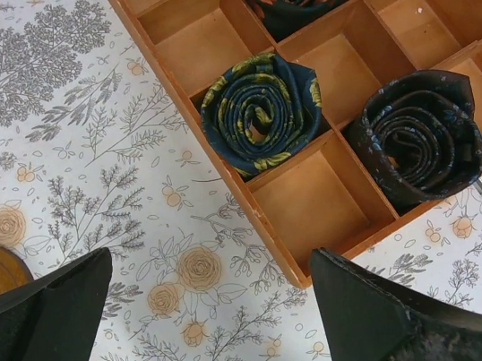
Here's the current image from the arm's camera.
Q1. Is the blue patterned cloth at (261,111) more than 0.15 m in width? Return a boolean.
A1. false

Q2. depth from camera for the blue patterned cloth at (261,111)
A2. 0.283 m

